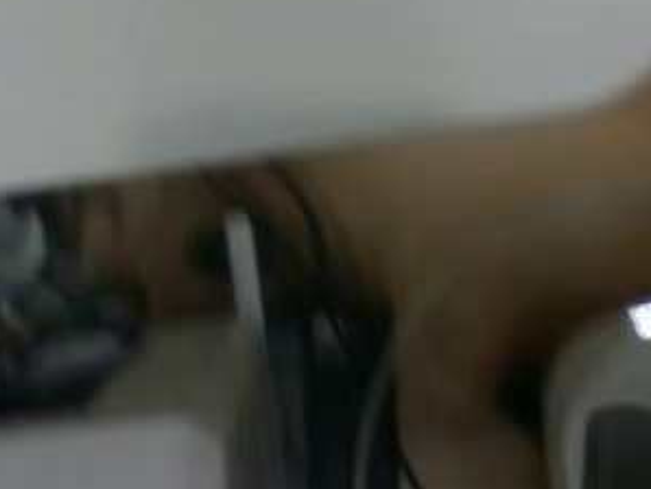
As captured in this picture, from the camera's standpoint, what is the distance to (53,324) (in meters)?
0.412

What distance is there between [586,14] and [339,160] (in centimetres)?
8.6

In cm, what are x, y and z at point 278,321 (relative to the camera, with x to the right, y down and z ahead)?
(-1.5, 2.4, 41.6)

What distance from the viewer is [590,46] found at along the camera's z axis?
376 millimetres

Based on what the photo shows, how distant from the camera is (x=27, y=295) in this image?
1.346 ft

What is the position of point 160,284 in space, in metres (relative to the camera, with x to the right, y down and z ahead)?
(-0.050, 0.012, 0.411)

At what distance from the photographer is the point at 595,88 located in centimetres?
37.8

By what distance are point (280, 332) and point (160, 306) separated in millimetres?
38

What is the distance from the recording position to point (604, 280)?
0.420 m

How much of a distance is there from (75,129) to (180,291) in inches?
2.44

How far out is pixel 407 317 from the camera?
419 millimetres

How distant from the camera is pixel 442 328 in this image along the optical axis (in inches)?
16.56

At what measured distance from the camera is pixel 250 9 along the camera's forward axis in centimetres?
37.6

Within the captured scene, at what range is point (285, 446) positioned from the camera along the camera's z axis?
0.426m

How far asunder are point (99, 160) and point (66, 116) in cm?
1.5

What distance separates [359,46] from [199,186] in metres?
0.067

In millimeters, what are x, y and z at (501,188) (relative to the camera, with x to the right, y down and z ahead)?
(54, -17, 411)

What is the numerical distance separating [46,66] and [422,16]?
0.106 meters
